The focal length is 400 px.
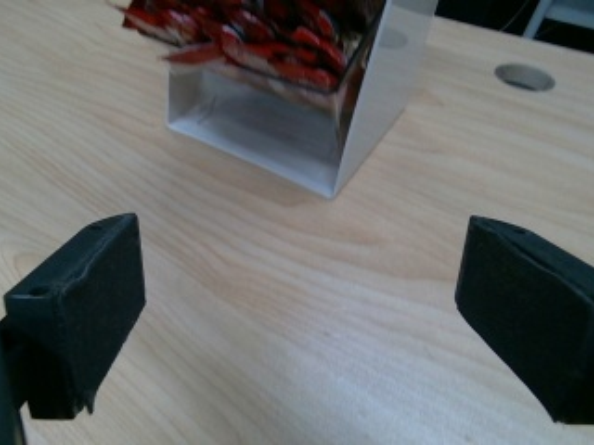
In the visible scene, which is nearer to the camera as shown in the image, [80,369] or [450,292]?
[80,369]

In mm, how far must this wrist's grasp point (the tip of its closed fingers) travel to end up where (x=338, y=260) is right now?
111

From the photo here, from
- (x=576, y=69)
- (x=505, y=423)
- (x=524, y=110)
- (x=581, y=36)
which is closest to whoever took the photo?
(x=505, y=423)

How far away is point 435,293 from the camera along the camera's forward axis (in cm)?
21.1

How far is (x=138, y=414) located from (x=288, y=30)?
0.181 meters

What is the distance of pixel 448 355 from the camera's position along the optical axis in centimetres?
18.9

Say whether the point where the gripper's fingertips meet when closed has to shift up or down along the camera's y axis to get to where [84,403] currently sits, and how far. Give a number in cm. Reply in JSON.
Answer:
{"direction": "down", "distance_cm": 2.5}

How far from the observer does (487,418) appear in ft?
0.565

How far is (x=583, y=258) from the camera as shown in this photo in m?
0.234

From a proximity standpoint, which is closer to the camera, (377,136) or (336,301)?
(336,301)

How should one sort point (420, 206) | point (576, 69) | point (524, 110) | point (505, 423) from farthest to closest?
point (576, 69)
point (524, 110)
point (420, 206)
point (505, 423)

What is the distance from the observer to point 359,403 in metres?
0.172

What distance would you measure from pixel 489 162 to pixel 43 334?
288 mm

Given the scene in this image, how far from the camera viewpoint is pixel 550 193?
0.269 meters

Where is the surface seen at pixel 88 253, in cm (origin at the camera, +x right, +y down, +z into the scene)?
(-3.9, 0.6, 7.2)

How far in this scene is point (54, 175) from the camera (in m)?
0.252

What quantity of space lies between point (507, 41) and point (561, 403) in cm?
43.6

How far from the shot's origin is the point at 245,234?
22.8cm

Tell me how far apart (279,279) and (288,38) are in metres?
0.117

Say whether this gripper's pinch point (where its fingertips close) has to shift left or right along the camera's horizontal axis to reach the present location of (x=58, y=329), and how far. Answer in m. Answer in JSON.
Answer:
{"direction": "left", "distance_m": 0.038}

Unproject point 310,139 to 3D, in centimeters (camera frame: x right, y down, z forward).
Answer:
(0.9, -5.8, 28.6)

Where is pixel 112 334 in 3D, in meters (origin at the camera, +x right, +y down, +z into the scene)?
(-0.037, 0.022, 0.077)

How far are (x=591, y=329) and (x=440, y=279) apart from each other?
154mm

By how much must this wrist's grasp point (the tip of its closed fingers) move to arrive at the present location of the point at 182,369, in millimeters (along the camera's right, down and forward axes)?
(-51, 59, 62)

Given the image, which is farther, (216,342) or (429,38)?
(429,38)

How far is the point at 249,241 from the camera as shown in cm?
22.4
